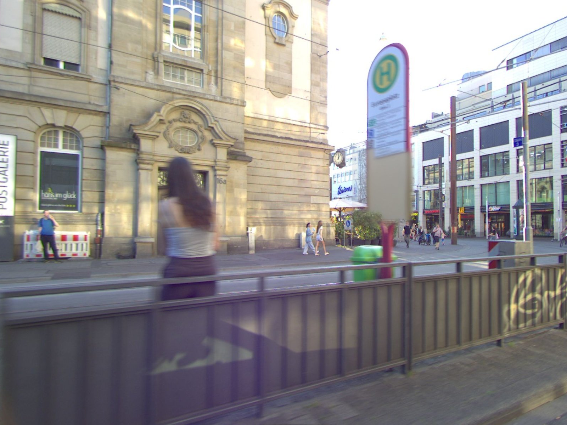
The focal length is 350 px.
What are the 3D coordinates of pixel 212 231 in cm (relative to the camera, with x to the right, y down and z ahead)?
(-48, 12, 237)

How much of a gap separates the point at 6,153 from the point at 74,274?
23.9ft

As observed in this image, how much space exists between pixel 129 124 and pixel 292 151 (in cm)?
949

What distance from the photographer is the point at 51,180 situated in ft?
50.2

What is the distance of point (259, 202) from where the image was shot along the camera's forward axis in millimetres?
20260

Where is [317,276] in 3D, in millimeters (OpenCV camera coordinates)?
(1002, 1798, 10207)

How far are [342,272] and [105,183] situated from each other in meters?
10.8

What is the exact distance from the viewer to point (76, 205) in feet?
51.5

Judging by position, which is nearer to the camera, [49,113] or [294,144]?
[49,113]

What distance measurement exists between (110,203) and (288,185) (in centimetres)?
980

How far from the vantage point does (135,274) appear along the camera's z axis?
34.2 ft

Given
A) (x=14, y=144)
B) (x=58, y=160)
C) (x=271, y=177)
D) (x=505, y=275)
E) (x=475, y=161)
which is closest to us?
(x=505, y=275)

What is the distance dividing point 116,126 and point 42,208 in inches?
173

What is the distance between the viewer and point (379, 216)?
317 cm

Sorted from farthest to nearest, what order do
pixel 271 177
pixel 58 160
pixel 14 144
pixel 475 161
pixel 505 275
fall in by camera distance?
pixel 475 161
pixel 271 177
pixel 58 160
pixel 14 144
pixel 505 275

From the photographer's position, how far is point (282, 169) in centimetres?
2103

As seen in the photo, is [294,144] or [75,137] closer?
[75,137]

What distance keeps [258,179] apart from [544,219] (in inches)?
2135

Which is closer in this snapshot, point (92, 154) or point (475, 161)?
point (92, 154)

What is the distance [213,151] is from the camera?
1705 cm

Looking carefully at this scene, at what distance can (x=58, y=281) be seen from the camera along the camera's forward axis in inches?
364

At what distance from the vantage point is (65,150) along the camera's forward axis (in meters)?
15.6

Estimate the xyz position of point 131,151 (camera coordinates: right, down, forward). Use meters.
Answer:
(-6.70, -2.62, 15.77)
